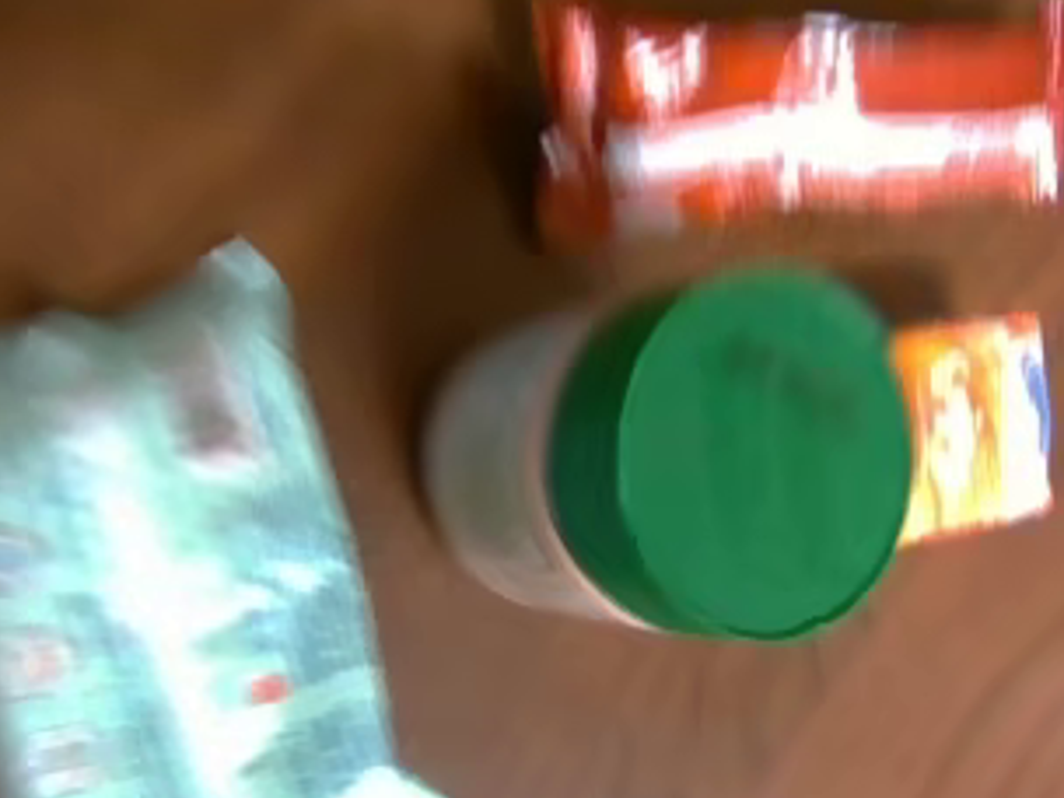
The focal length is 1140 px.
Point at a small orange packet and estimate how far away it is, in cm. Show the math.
Location: (974, 418)
Edge pixels: (967, 319), (979, 528)
Size in pixels = √((979 - 967)² + (528 - 319)²) = 209 px
Physical size ≈ 5.5 cm
Distance = focal length · physical size / size in pixels = 1140 · 5.5 / 209 = 30.0 cm
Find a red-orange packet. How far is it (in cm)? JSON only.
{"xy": [799, 113], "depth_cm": 27.7}
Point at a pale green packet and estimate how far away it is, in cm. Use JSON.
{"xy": [148, 656], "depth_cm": 23.0}
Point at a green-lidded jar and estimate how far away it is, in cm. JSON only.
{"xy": [726, 460], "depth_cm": 19.9}
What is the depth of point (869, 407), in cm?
21.0
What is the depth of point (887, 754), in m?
0.334
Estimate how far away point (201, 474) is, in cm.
23.8
